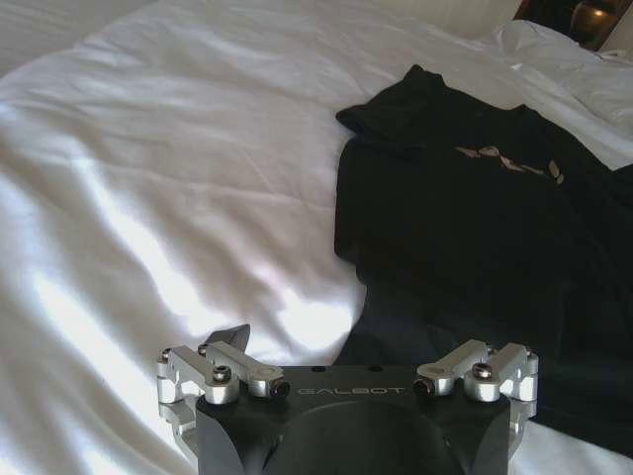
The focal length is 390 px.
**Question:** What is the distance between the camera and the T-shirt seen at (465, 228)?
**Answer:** That's 364 mm.

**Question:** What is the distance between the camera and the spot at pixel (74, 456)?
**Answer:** That's 160 mm.

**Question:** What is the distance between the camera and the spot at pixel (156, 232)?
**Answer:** That's 259 mm.

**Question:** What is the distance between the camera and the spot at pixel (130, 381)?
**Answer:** That's 188 mm.

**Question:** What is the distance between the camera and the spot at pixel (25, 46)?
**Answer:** That's 774 mm.

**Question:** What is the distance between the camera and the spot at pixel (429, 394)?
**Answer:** That's 123 mm.

